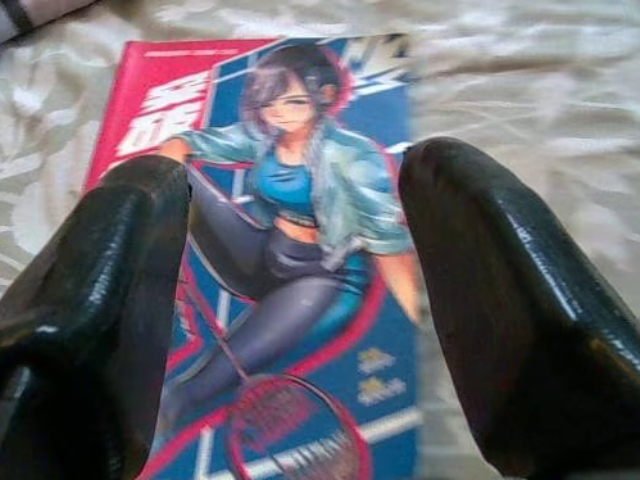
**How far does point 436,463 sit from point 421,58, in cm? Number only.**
18.6

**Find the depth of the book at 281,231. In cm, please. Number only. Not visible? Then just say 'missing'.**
20.5

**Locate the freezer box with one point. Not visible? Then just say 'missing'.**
missing

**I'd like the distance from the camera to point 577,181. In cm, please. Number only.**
22.1

